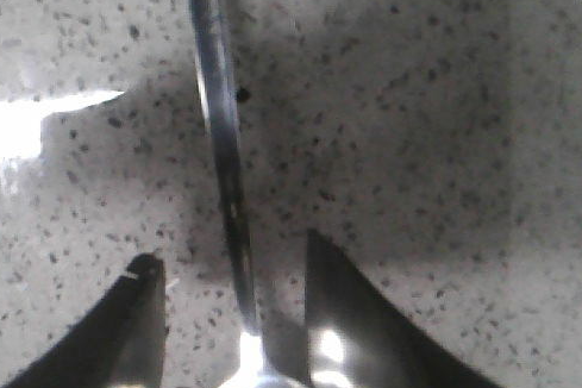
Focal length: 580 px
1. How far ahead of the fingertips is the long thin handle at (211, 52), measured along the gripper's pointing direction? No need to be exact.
roughly 1 inch
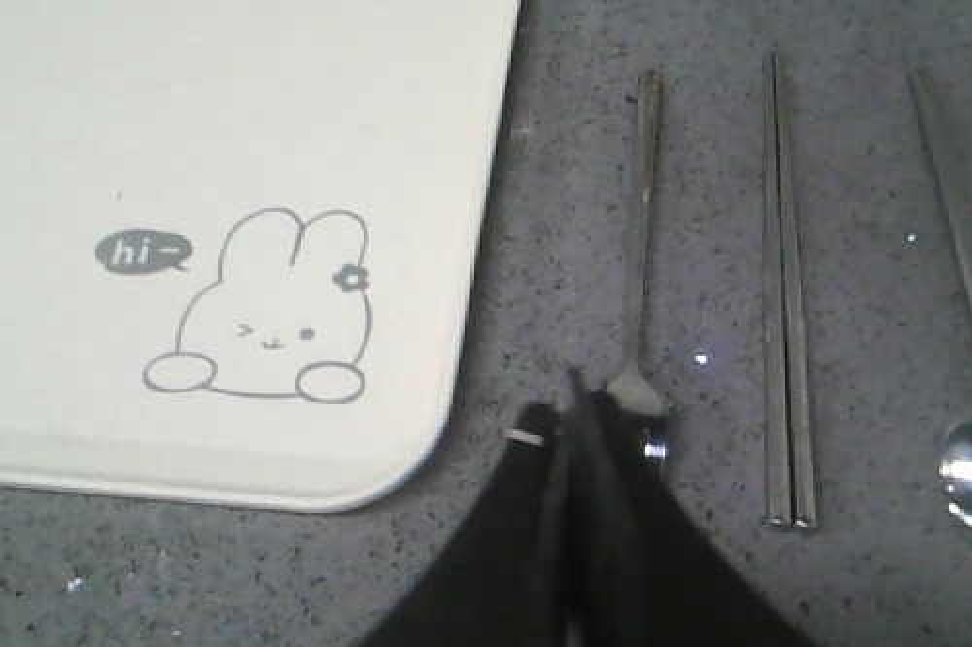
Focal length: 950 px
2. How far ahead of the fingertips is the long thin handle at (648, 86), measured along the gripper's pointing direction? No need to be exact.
roughly 10 inches
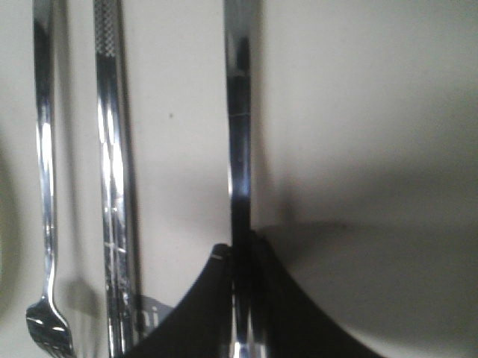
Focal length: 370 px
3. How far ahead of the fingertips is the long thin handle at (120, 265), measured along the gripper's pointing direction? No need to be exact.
roughly 1 inch
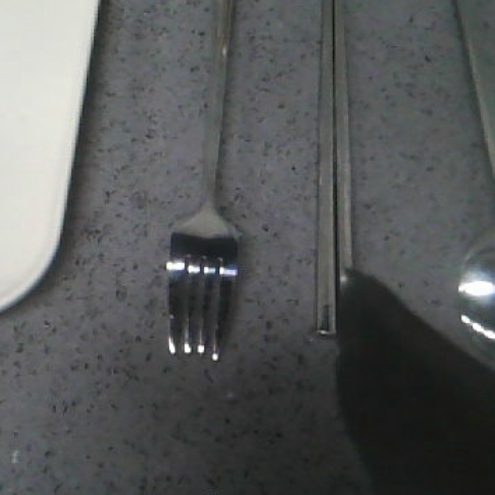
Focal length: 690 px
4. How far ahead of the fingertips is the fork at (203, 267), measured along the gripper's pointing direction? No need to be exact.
roughly 5 inches
